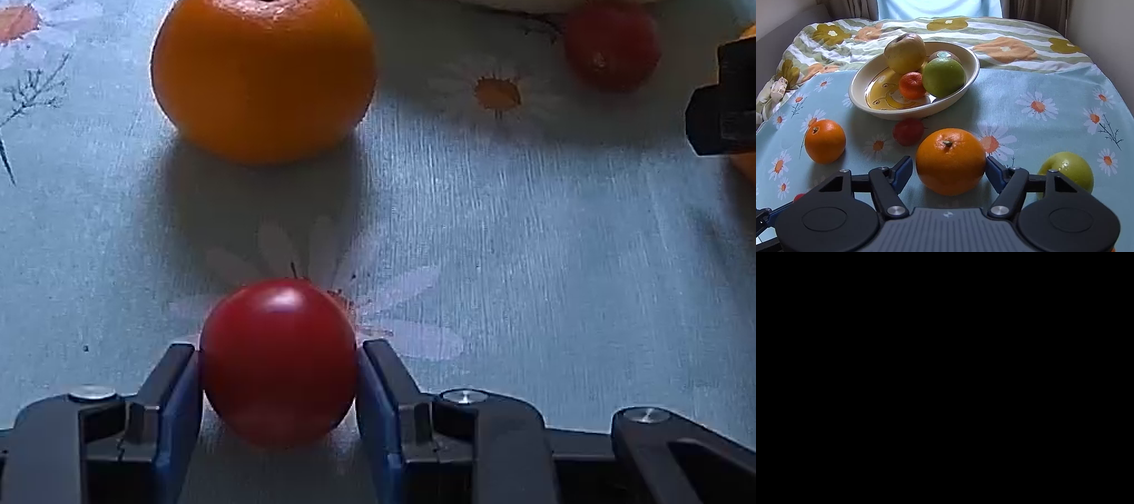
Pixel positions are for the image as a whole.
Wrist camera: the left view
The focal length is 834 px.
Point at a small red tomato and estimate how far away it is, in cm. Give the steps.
Pixel: (277, 360)
Opposite edges: (278, 279), (278, 449)
Size in the image = 449 - 279 = 170 px
Actual size ≈ 3.1 cm
Depth = focal length · actual size / size in the image = 834 · 3.1 / 170 = 15.2 cm
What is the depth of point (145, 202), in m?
0.213
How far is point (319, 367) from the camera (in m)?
0.141
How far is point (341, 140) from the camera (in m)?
0.217
